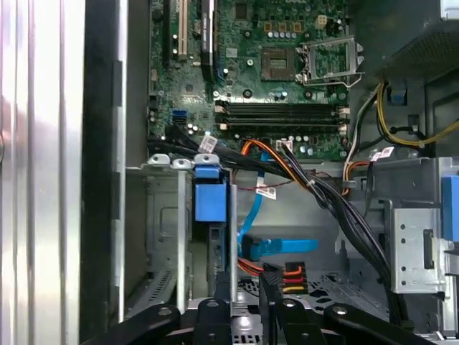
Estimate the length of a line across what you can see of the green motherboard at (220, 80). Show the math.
Real size ≈ 23.0 cm
Endpoints: (149, 80), (339, 80)
Apparent size = 339 − 149 = 190 px
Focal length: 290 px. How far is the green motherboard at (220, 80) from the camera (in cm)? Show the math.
Distance = focal length × real size / apparent size = 290 × 23.0 / 190 = 35.1 cm
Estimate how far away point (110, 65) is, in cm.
18.9
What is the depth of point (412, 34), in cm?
24.5
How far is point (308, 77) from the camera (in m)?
0.349
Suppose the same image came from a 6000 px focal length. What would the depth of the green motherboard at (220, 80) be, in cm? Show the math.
Distance = focal length × real size / apparent size = 6000 × 23.0 / 190 = 726.3 cm
